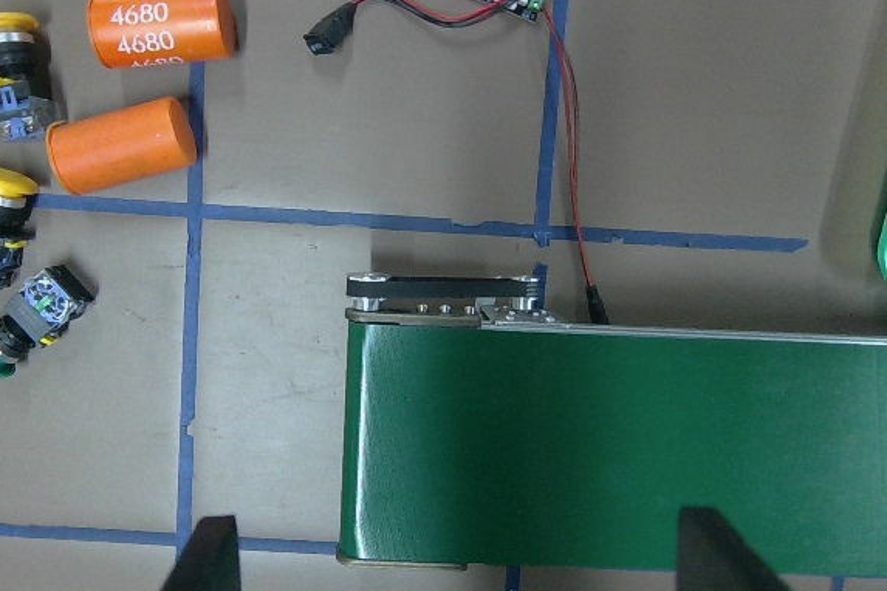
Prompt: If the camera pans left, does the yellow-capped button @ (0, 181) leave the frame later or earlier than whatever is at the centre right now?
Response: later

Prompt: If a flashlight at the plain orange cylinder @ (146, 140) were aimed straight at the yellow-capped button @ (0, 181), which way across the photo would its beam point, right or left?
Response: left

